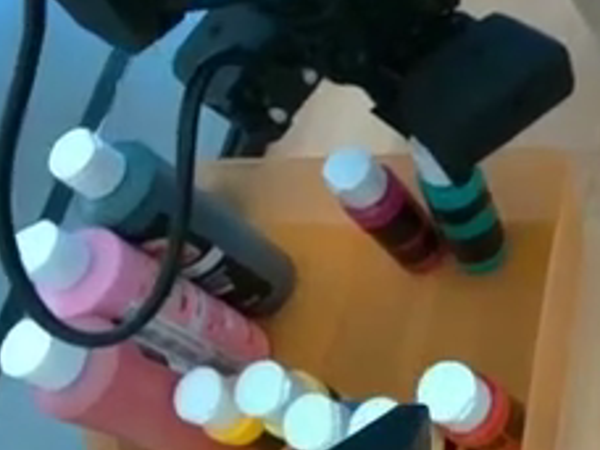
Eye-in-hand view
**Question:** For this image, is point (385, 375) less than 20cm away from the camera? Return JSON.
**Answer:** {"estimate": false}

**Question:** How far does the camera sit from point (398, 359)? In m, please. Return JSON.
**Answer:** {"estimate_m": 0.494}

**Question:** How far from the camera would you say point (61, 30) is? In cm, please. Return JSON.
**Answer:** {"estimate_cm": 239.4}

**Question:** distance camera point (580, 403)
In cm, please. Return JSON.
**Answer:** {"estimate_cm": 42.2}

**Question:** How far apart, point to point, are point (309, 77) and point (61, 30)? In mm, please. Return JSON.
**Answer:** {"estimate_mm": 2175}

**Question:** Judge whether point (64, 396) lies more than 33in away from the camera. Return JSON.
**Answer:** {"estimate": false}

